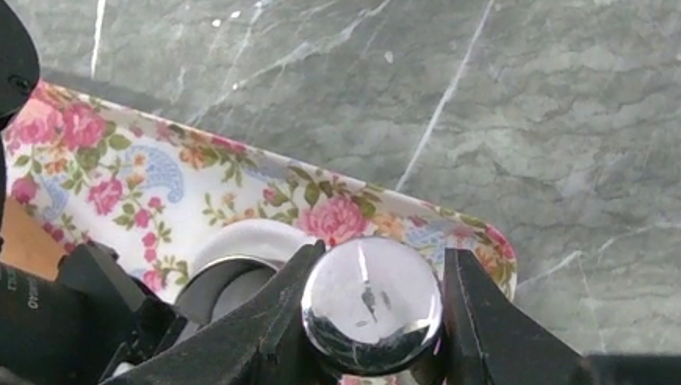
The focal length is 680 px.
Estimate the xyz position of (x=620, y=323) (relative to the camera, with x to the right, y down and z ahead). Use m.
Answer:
(0.116, 0.054, 0.272)

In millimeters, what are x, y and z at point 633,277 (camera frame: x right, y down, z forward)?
(122, 36, 272)

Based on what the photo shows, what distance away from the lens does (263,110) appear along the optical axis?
1.102 feet

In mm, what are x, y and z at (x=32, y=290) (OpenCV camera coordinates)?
(-84, 27, 198)

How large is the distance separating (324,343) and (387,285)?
0.01 meters

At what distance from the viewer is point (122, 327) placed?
195 mm

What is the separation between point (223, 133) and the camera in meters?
0.34

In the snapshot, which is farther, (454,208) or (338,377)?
(454,208)

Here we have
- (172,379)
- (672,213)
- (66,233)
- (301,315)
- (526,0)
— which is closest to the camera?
(172,379)

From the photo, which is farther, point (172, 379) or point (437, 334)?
point (437, 334)

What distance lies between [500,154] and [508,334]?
0.21 m

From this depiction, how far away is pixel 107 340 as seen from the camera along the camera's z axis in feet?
0.65

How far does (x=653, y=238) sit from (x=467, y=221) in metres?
0.08

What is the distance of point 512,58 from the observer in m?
0.30

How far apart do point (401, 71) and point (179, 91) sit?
0.12m

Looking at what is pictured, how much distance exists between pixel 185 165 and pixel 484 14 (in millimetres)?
161

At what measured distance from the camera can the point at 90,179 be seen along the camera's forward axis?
1.182 feet

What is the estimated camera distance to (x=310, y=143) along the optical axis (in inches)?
12.84

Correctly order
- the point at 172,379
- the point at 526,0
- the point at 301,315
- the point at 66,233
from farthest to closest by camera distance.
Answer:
the point at 66,233 > the point at 526,0 > the point at 301,315 > the point at 172,379

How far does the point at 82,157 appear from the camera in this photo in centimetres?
36.3

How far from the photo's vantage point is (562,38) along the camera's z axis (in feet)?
0.95

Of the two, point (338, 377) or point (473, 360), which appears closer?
point (473, 360)

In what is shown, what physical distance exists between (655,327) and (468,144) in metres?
0.11
